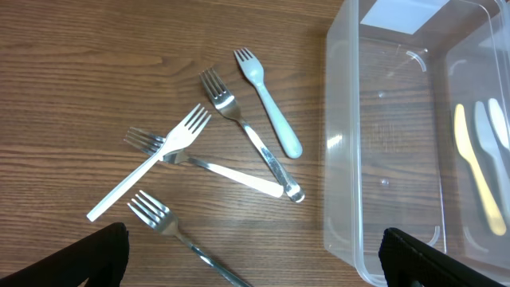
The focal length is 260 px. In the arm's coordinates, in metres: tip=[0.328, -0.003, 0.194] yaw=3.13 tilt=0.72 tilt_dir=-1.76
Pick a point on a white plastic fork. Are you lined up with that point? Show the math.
White plastic fork: pixel (250, 64)
Spot straight below the gripper: (227, 217)
Offset right in the picture ≈ 0.022 m
Offset up in the picture ≈ 0.186 m
Picture right, in the arm's axes = (cos(yaw), sin(yaw)) = (cos(3.13), sin(3.13)) = (-1.000, 0.012)
Picture up, in the arm's axes = (-sin(yaw), cos(yaw)) = (-0.012, -1.000)
Move = offset right × picture right + offset up × picture up = 0.022 × (-1.000, 0.012) + 0.186 × (-0.012, -1.000) = (-0.024, -0.186) m
Goal = tip + move = (0.328, -0.003) + (-0.024, -0.186) = (0.304, -0.189) m
Length of the move = √((-0.024)² + (-0.186)²) = 0.188 m
Lined up (within 0.02 m)? 0.188 ≥ 0.02, so no
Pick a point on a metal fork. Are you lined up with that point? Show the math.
Metal fork: pixel (221, 98)
Spot straight below the gripper: (227, 217)
Offset right in the picture ≈ -0.012 m
Offset up in the picture ≈ 0.140 m
Picture right, in the arm's axes = (cos(yaw), sin(yaw)) = (cos(3.13), sin(3.13)) = (-1.000, 0.012)
Picture up, in the arm's axes = (-sin(yaw), cos(yaw)) = (-0.012, -1.000)
Move = offset right × picture right + offset up × picture up = -0.012 × (-1.000, 0.012) + 0.140 × (-0.012, -1.000) = (0.010, -0.140) m
Goal = tip + move = (0.328, -0.003) + (0.010, -0.140) = (0.338, -0.143) m
Length of the move = √(0.010² + (-0.140)²) = 0.140 m
Lined up (within 0.02 m)? 0.140 ≥ 0.02, so no
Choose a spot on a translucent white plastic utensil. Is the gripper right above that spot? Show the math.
Translucent white plastic utensil: pixel (482, 126)
Spot straight below the gripper: (227, 217)
Offset right in the picture ≈ 0.313 m
Offset up in the picture ≈ 0.113 m
Picture right, in the arm's axes = (cos(yaw), sin(yaw)) = (cos(3.13), sin(3.13)) = (-1.000, 0.012)
Picture up, in the arm's axes = (-sin(yaw), cos(yaw)) = (-0.012, -1.000)
Move = offset right × picture right + offset up × picture up = 0.313 × (-1.000, 0.012) + 0.113 × (-0.012, -1.000) = (-0.314, -0.109) m
Goal = tip + move = (0.328, -0.003) + (-0.314, -0.109) = (0.014, -0.112) m
Length of the move = √((-0.314)² + (-0.109)²) = 0.332 m
Lined up (within 0.02 m)? 0.332 ≥ 0.02, so no
